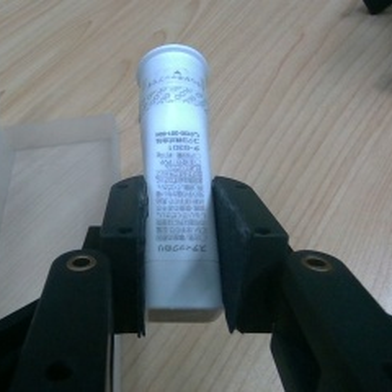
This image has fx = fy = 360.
<question>Check whether the width of the white printed tube seen at (175,175) is under 8mm.
[A] No
[B] Yes</question>
<answer>[A]</answer>
